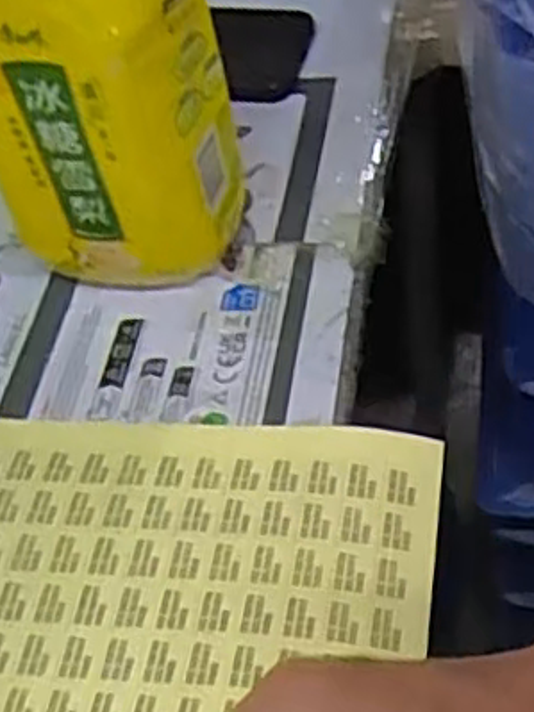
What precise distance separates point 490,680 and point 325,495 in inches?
5.86

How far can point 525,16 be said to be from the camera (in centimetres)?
45.0

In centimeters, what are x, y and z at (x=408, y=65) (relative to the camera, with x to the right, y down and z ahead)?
(8.1, -16.5, 59.6)

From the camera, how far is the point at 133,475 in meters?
0.41

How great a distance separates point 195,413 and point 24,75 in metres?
0.14

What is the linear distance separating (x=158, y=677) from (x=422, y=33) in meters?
0.41

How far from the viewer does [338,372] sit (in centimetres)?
43.5

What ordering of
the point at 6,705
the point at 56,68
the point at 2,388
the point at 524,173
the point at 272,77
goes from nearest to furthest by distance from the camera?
the point at 6,705 → the point at 56,68 → the point at 2,388 → the point at 524,173 → the point at 272,77

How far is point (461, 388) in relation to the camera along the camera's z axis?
140.6 cm

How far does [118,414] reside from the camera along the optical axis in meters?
0.44

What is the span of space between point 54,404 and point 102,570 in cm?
9.3

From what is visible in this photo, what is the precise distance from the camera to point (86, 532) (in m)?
0.39

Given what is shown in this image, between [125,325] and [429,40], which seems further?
[429,40]

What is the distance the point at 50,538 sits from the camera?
396 millimetres

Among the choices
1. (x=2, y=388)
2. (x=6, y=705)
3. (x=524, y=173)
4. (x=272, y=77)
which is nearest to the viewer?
(x=6, y=705)

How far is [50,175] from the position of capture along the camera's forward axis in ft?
1.45

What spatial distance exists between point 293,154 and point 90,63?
0.527 ft

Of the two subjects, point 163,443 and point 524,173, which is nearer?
point 163,443

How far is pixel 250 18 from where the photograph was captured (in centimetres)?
60.8

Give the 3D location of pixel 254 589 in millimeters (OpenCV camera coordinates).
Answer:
(-4, 84, 366)

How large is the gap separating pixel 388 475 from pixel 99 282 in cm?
17.3

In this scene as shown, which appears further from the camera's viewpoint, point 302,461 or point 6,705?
point 302,461

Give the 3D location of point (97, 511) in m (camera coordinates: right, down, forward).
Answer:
(-0.064, 0.060, 0.401)
